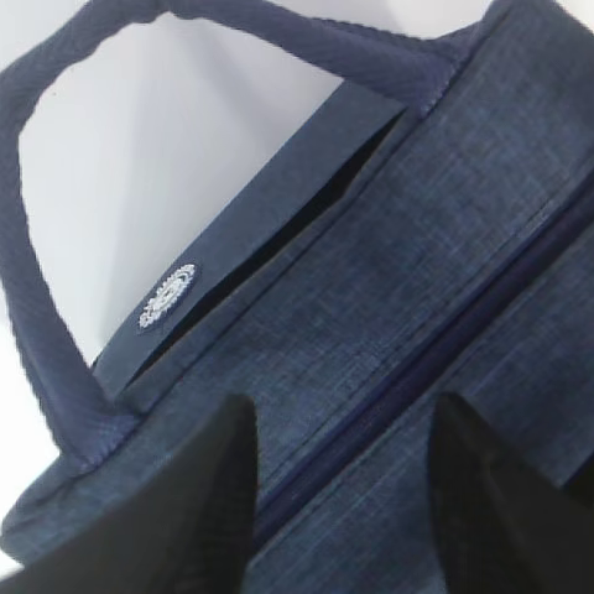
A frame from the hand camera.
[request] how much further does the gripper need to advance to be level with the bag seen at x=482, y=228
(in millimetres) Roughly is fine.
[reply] 55 millimeters.
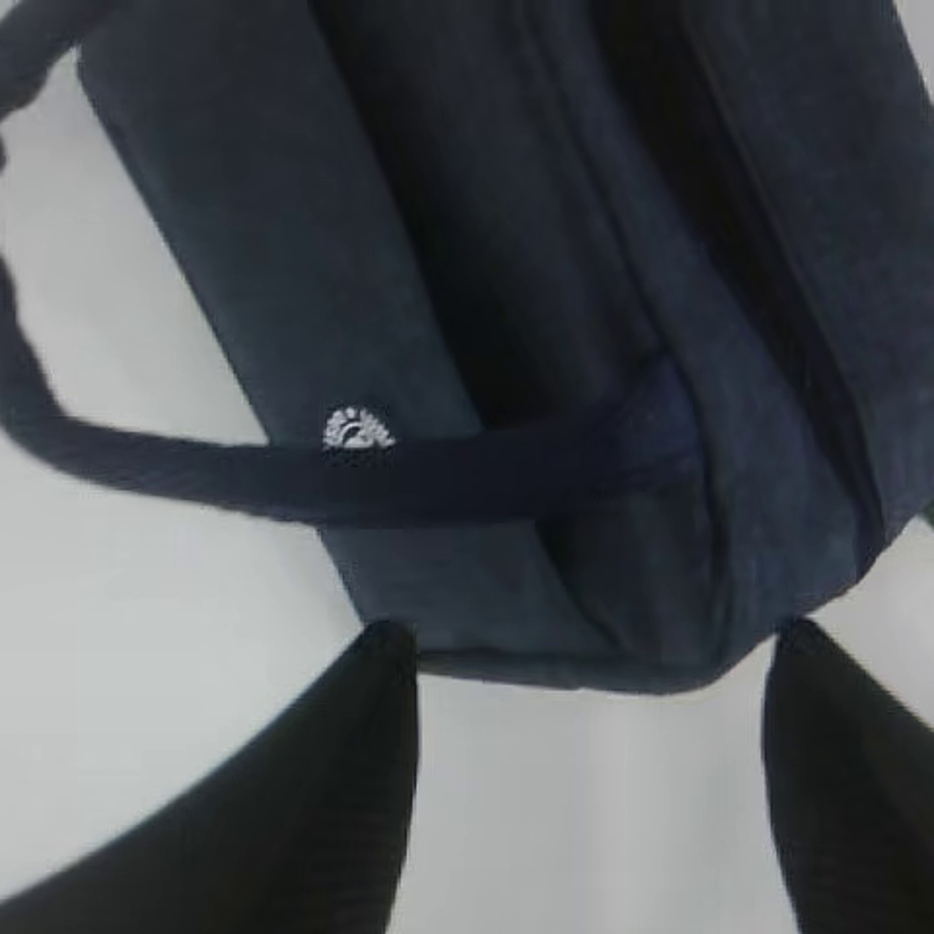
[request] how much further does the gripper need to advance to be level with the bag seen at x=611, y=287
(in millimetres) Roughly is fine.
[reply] 61 millimeters.
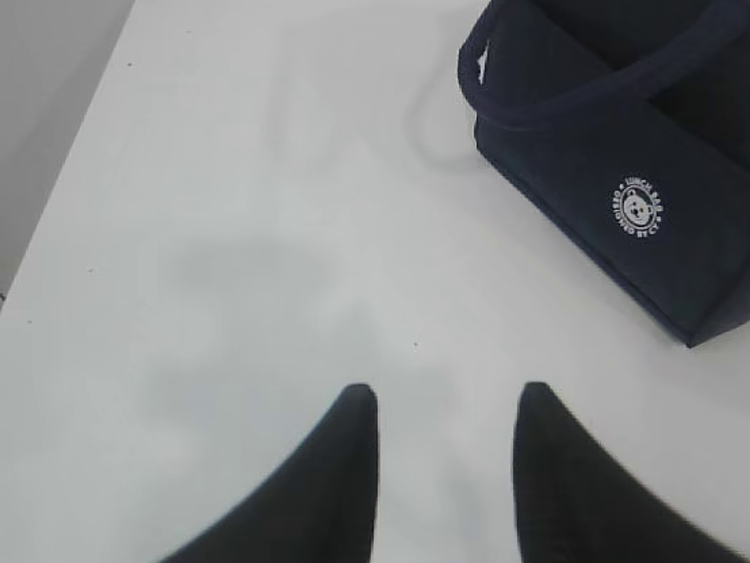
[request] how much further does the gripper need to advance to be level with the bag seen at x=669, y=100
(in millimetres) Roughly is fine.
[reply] 226 millimeters.
